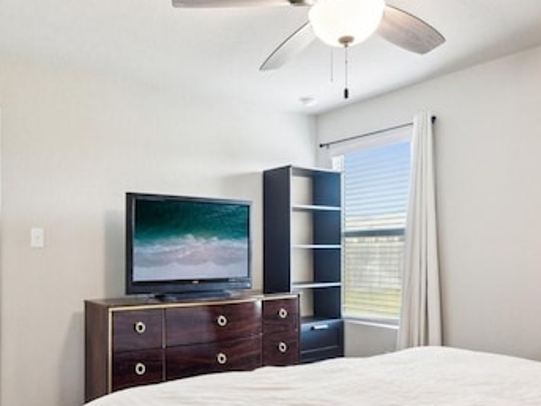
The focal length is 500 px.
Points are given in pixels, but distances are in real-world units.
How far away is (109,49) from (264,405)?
2.42 m

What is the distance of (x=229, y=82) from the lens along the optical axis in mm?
3789

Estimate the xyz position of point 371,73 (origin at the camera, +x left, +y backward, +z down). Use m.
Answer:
(-0.69, -3.75, -0.90)

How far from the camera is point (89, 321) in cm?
314

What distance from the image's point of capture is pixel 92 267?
3.33m

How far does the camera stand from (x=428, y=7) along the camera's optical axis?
278cm

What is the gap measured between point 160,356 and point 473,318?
215cm

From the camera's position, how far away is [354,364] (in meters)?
2.21

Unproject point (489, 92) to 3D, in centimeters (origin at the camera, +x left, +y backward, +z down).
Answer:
(-143, -360, -71)

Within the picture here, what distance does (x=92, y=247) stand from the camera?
11.0ft

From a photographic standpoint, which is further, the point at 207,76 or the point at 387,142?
the point at 387,142

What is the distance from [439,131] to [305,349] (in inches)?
77.0

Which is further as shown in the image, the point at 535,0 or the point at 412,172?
the point at 412,172

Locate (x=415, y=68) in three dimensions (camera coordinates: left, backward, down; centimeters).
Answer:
(-98, -370, -91)

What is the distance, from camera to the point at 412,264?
380 cm

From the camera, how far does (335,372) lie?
6.74 ft

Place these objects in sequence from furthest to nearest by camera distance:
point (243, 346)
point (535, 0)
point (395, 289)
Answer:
1. point (395, 289)
2. point (243, 346)
3. point (535, 0)

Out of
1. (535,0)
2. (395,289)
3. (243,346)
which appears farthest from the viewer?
(395,289)

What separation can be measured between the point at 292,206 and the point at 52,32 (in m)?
2.27

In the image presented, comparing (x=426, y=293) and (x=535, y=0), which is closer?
(x=535, y=0)

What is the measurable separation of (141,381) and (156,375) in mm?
112

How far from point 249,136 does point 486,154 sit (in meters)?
1.81

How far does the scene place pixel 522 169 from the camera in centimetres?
341
